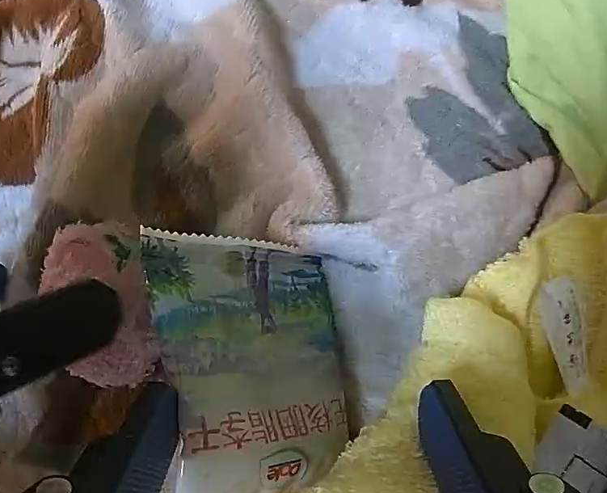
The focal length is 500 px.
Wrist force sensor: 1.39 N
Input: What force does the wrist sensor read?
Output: The wrist force sensor reads 1.39 N.
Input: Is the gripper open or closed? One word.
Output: Open
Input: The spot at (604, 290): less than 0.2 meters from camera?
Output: Yes.
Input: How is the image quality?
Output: Dim and slightly blurry
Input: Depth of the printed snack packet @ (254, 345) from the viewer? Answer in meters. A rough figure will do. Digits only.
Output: 0.13
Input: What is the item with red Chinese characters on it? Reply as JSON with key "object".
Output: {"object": "snack packet"}
